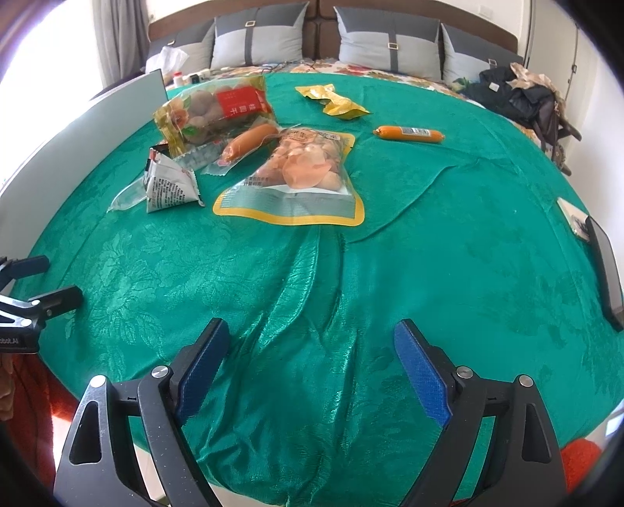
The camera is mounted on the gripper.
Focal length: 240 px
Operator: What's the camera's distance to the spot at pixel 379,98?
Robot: 33.8 cm
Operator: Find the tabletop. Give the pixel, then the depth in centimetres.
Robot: 448,273, 13.3 cm
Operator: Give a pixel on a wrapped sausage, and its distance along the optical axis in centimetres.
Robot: 249,142, 18.7 cm
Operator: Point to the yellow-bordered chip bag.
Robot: 300,175
